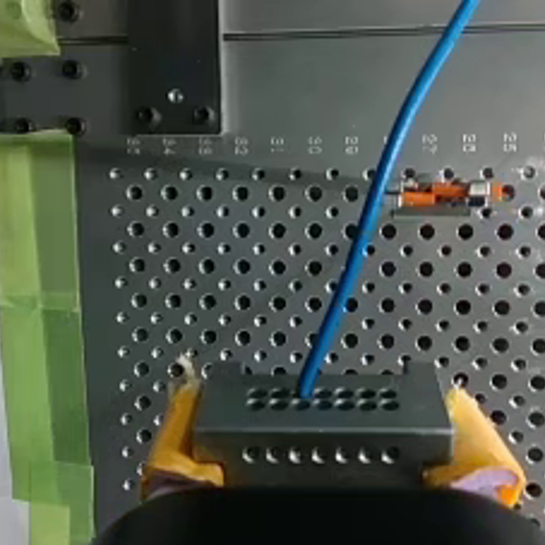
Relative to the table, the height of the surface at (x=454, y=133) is 0 cm.
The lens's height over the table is 39 cm.
